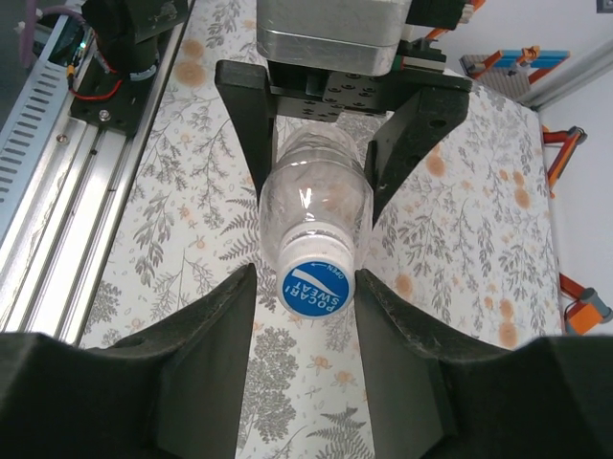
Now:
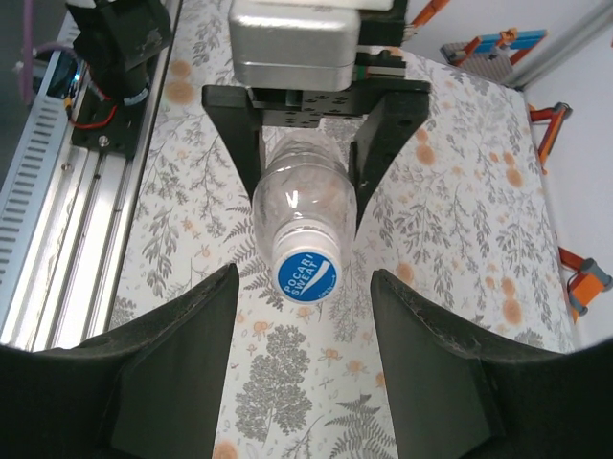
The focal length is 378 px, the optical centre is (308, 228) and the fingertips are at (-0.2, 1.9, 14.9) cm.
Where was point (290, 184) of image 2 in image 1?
[304, 180]
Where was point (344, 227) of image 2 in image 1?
[356, 233]
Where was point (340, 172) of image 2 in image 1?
[359, 172]
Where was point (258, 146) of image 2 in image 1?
[271, 135]
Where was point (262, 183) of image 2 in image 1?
[273, 176]
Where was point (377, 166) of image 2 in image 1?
[400, 169]
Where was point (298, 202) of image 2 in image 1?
[311, 201]
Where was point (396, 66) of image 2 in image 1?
[434, 59]
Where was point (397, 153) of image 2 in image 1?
[422, 157]
